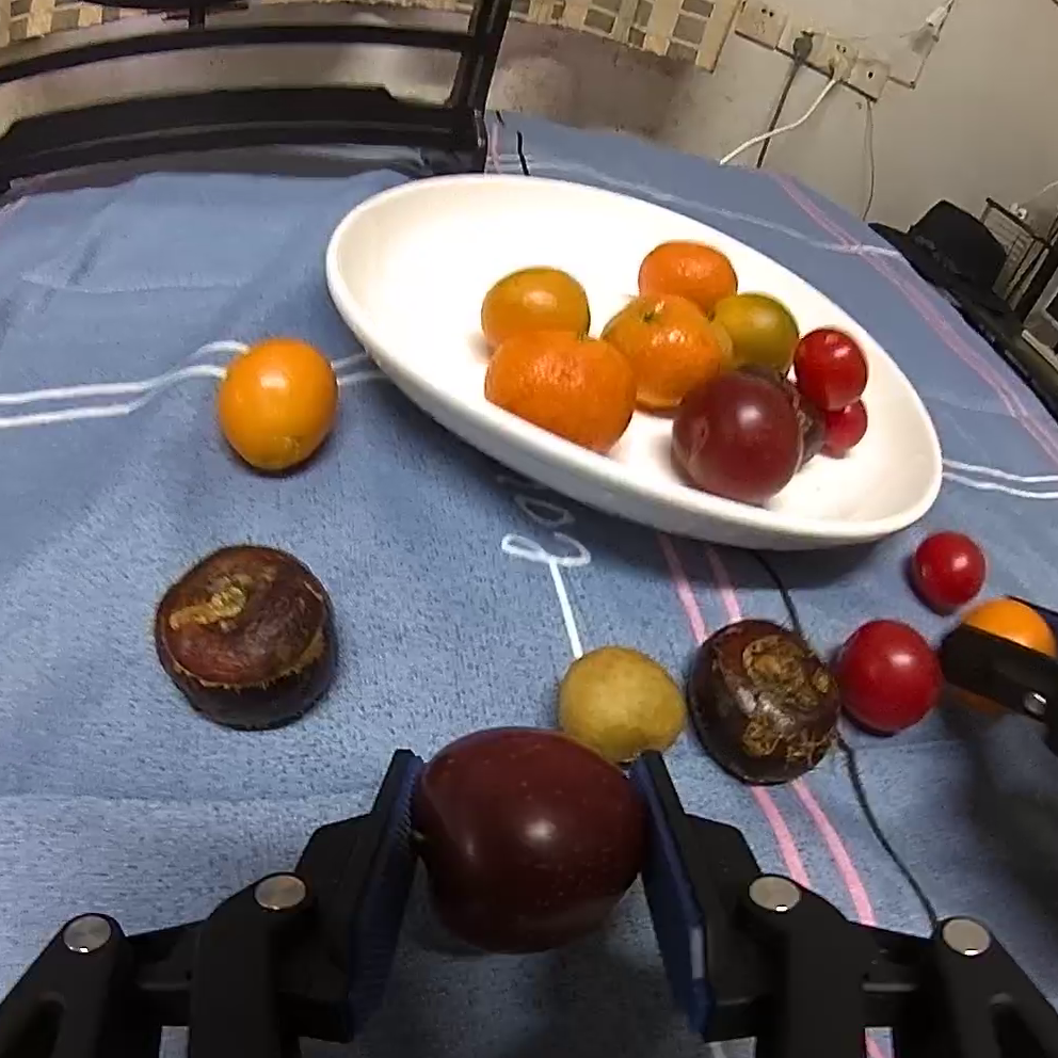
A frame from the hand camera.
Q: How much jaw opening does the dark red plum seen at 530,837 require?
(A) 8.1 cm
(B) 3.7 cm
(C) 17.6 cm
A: B
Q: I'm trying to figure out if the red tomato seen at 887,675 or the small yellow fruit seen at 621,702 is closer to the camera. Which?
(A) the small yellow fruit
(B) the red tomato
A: A
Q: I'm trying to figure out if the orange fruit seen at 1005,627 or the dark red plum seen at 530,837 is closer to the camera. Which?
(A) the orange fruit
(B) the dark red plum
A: B
